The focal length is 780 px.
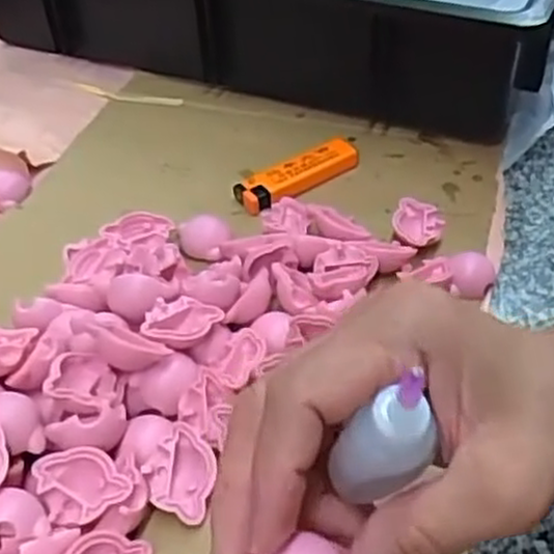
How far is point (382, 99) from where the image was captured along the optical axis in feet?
1.701

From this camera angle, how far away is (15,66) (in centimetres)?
60.3

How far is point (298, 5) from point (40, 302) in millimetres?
233

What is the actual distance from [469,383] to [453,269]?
0.200 m

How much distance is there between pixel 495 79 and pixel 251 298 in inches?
9.21

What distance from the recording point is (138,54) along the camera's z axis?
0.601 meters

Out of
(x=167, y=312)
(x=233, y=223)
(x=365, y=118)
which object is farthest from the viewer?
(x=365, y=118)

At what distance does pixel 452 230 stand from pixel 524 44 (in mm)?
126

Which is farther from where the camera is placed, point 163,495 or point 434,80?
point 434,80

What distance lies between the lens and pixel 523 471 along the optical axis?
21.4 centimetres

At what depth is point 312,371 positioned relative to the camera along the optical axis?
21.6 cm

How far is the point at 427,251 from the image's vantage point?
43.0 centimetres

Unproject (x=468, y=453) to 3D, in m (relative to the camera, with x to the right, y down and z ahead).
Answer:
(0.053, 0.049, 0.216)

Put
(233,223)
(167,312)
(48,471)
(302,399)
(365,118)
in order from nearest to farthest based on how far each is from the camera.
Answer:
(302,399)
(48,471)
(167,312)
(233,223)
(365,118)

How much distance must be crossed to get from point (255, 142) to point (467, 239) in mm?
162

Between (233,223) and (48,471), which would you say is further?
(233,223)

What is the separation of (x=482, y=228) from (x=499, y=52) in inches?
4.39

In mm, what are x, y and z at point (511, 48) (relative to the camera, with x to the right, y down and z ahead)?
(145, -141, 463)

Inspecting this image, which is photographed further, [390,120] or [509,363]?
[390,120]

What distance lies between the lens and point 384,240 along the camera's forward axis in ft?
1.454

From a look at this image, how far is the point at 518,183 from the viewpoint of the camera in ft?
1.621

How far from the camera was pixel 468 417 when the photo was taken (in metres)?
0.219

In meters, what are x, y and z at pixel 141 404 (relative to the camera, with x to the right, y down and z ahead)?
(-0.058, 0.055, 0.357)
